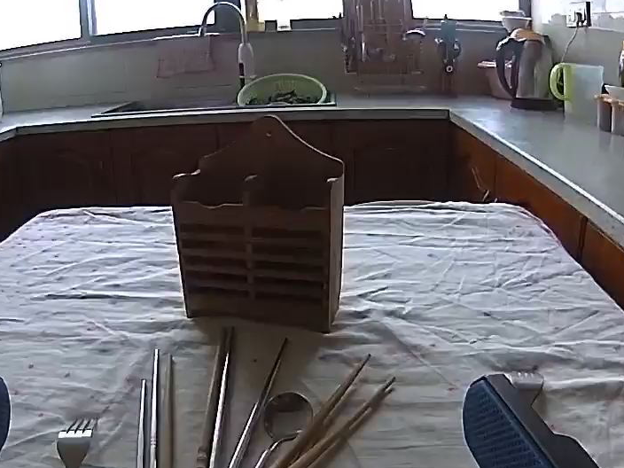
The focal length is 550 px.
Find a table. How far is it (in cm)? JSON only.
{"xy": [444, 283], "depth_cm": 55.3}
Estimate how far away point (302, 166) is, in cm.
51.0
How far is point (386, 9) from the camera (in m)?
1.820
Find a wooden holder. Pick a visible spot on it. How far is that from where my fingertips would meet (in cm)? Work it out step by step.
Where the fingertips would meet: pixel (237, 367), depth ≈ 12.9 cm
Wooden holder: pixel (258, 247), depth ≈ 48.5 cm
Forward = object depth - fingertip depth = 48.5 - 12.9 = 35.6 cm
Right of the fingertips ≈ 2.1 cm
Down from the fingertips ≈ -0.9 cm
Total distance = sqrt(forward^2 + right^2 + down^2) = sqrt(35.6^2 + 2.1^2 + (-0.9)^2) = 35.7 cm
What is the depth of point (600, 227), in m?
0.603
